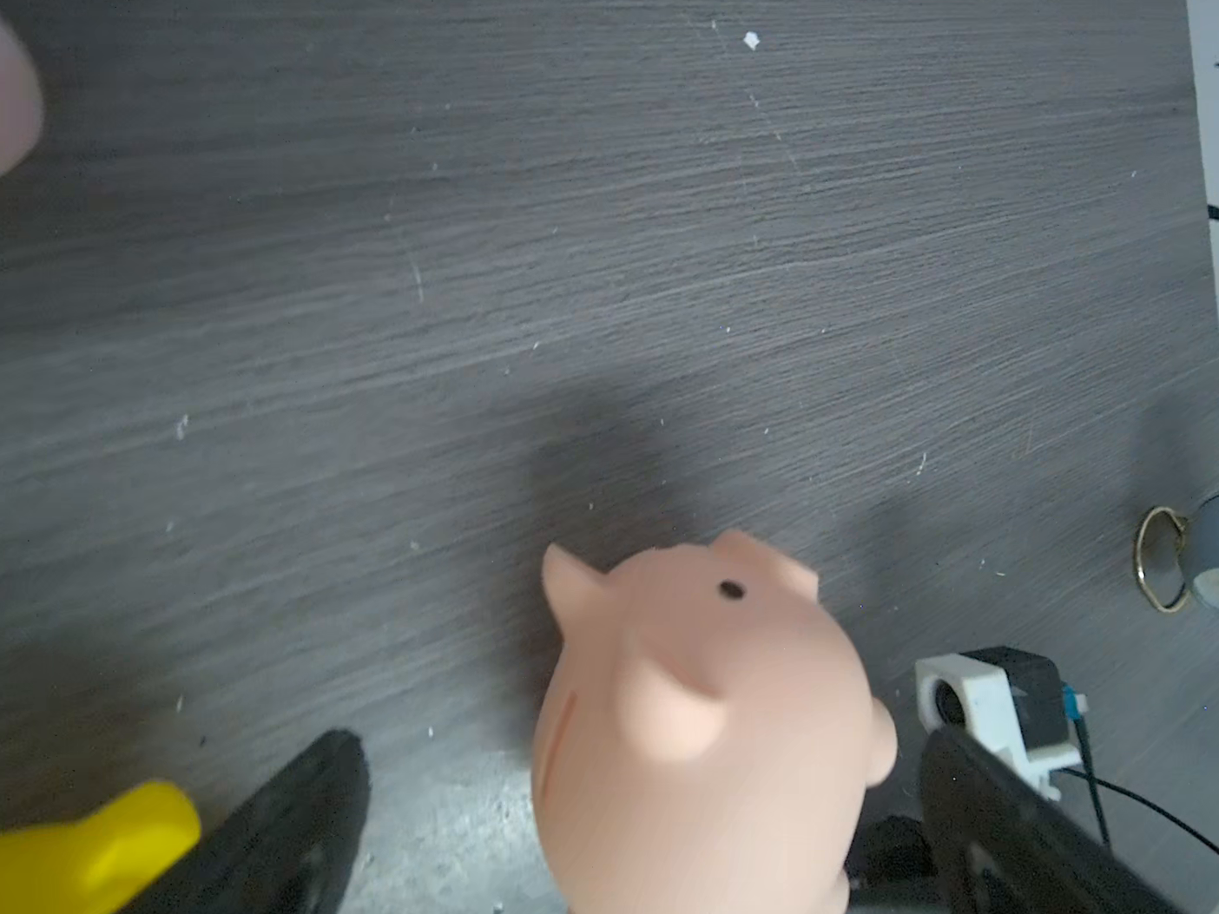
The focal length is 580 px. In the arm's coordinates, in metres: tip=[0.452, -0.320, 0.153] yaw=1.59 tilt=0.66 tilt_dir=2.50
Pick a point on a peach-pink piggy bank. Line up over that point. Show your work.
Peach-pink piggy bank: at (695, 868)
Where the gripper would land: (479, 594)
Error right in the picture ≈ 0.028 m
Error up in the picture ≈ -0.040 m
Picture right, in the arm's axes = (cos(yaw), sin(yaw)) = (cos(1.59), sin(1.59)) = (-0.019, 1.000)
Picture up, in the arm's axes = (-sin(yaw), cos(yaw)) = (-1.000, -0.019)
Move = error right × picture right + error up × picture up = 0.028 × (-0.019, 1.000) + (-0.040) × (-1.000, -0.019) = (0.039, 0.029) m
Target = tip + move = (0.452, -0.320) + (0.039, 0.029) = (0.491, -0.291) m
Distance to move = √(0.039² + 0.029²) = 0.049 m
Lined up before the move (within 0.02 m)? 0.049 ≥ 0.02, so no
